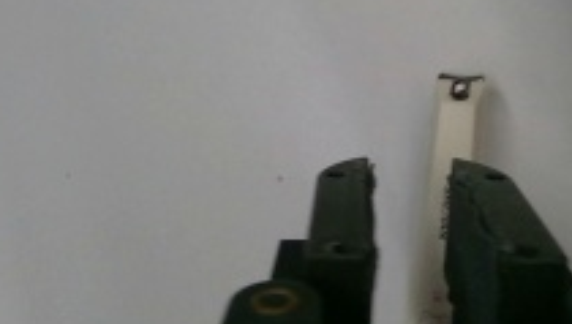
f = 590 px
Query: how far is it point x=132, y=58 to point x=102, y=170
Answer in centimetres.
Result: The distance separating point x=132, y=58 and point x=102, y=170 is roughly 3.5 cm.
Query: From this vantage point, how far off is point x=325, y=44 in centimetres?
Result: From the viewpoint of this photo, point x=325, y=44 is 16.6 cm away.
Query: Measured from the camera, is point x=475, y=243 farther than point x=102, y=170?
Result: no
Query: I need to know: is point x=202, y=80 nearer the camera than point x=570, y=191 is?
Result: no
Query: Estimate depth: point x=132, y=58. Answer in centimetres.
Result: From where the picture was taken, point x=132, y=58 is about 18.3 cm away.
